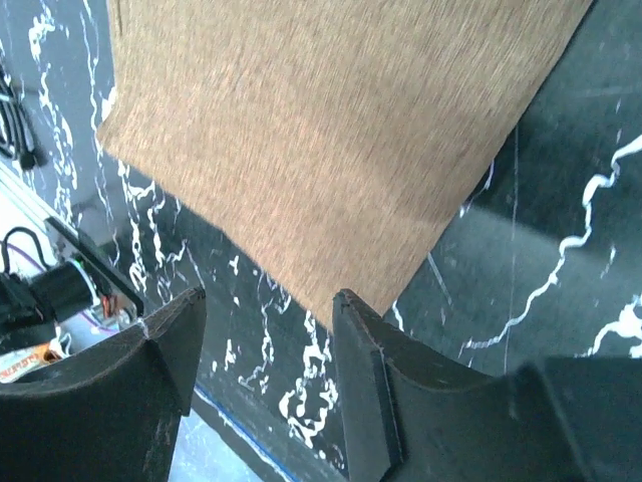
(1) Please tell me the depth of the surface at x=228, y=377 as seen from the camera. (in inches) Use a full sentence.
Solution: The z-distance from the camera to the surface at x=228, y=377 is 15.5 inches.
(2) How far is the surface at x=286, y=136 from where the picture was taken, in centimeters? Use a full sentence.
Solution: In camera coordinates, the surface at x=286, y=136 has a depth of 21.8 centimeters.
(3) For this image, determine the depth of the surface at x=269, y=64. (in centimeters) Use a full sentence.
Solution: The distance between the lens and the surface at x=269, y=64 is 20.9 centimeters.
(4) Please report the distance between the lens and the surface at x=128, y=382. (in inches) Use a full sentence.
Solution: The camera is separated from the surface at x=128, y=382 by 2.8 inches.
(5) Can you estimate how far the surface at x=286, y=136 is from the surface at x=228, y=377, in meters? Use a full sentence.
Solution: The segment joining the surface at x=228, y=377 and the surface at x=286, y=136 has a length of 0.259 meters.
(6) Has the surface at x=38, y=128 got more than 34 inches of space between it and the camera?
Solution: No
